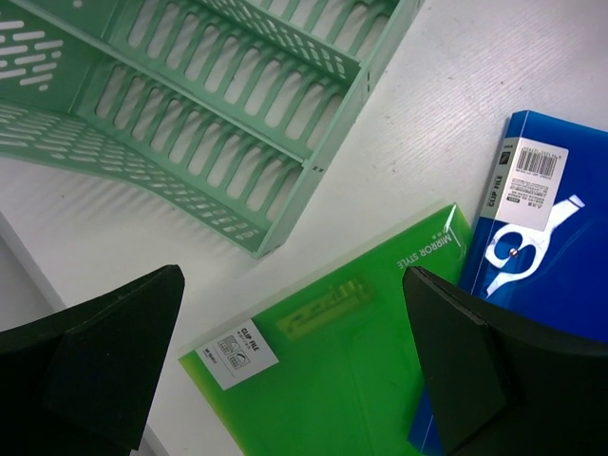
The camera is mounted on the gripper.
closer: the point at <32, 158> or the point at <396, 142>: The point at <32, 158>.
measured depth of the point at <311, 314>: 0.358 m.
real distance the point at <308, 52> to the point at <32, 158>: 0.211 m.
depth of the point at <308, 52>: 0.302 m.
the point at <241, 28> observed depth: 0.344 m.
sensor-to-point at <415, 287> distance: 0.136 m.
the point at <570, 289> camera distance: 0.308 m.
